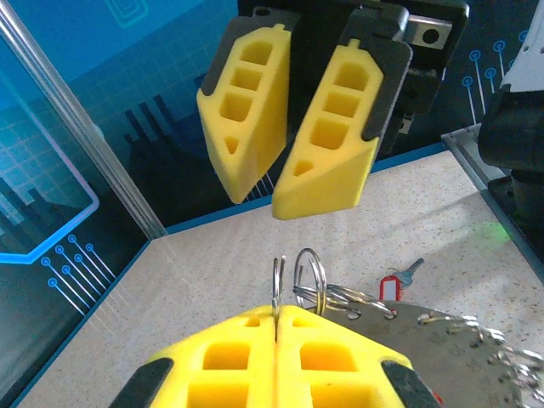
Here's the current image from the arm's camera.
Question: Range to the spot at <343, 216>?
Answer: 551 millimetres

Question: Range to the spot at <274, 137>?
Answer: 140 millimetres

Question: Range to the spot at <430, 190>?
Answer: 506 millimetres

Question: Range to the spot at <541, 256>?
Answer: 323 millimetres

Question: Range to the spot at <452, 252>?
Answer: 384 millimetres

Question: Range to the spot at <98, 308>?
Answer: 653 millimetres

